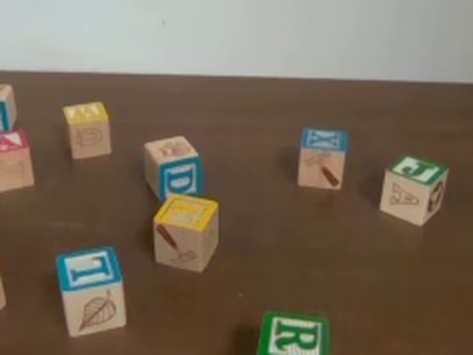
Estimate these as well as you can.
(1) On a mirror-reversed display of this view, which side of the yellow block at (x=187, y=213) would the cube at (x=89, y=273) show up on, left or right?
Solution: right
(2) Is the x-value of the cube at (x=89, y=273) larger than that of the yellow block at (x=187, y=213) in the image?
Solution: no
